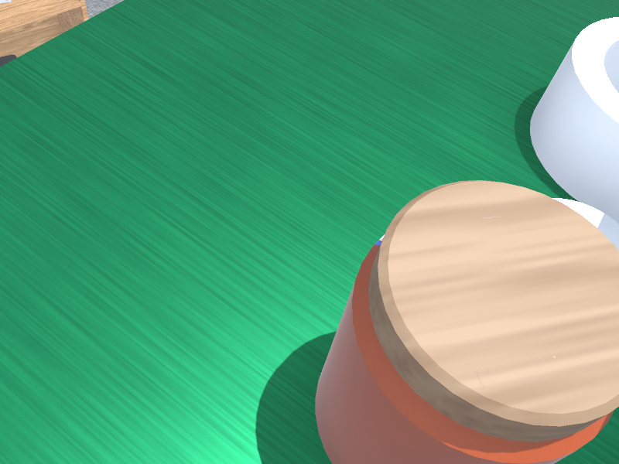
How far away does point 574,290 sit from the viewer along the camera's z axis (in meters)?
0.144

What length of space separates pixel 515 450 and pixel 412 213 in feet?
0.201

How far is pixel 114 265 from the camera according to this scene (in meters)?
0.243

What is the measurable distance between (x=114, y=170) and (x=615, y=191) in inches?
9.25

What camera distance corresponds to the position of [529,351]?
0.436ft

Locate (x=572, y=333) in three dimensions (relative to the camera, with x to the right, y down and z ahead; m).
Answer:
(0.061, 0.023, 0.137)

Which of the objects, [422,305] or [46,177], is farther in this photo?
[46,177]

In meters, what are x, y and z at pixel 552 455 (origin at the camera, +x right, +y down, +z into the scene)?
(0.057, 0.052, 0.139)

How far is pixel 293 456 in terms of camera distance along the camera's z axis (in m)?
0.208

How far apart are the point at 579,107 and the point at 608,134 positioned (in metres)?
0.019

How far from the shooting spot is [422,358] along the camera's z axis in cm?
13.0

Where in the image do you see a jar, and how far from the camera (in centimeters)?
(475, 335), 13.3 centimeters

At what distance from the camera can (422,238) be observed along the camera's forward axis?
0.484 feet

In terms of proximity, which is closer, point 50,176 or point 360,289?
point 360,289

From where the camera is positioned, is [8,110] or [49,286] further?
[8,110]

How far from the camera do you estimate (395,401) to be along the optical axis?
14.2cm

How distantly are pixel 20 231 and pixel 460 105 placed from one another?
23.1 centimetres

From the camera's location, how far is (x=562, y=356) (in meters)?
0.133
